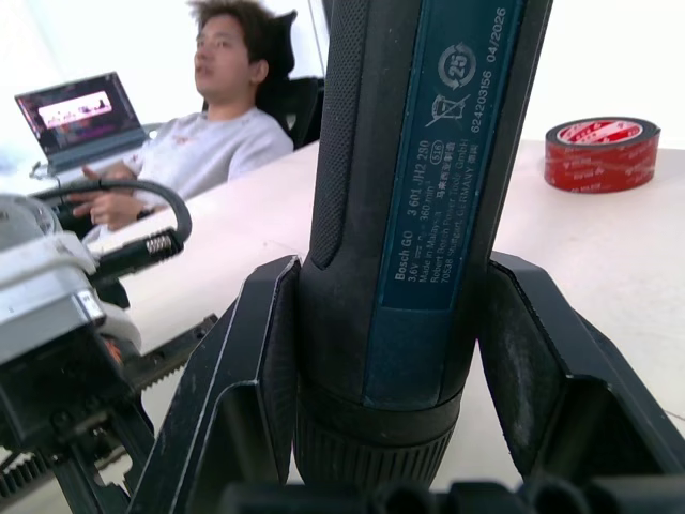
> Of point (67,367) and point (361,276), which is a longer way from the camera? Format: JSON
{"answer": "point (67,367)"}
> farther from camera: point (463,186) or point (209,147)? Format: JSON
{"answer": "point (209,147)"}
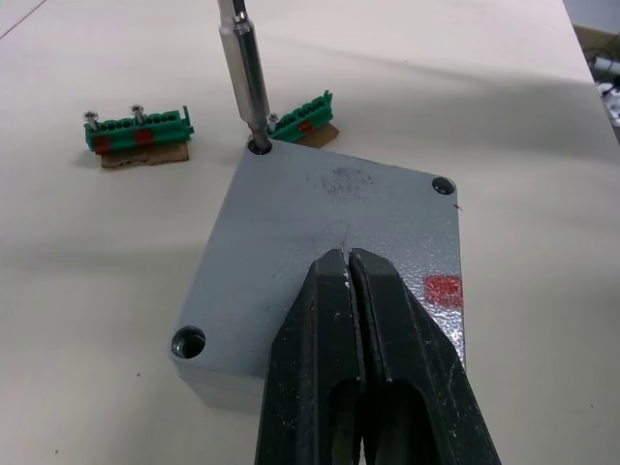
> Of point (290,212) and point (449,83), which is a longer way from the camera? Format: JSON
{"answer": "point (449,83)"}
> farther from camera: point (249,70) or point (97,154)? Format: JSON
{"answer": "point (97,154)"}
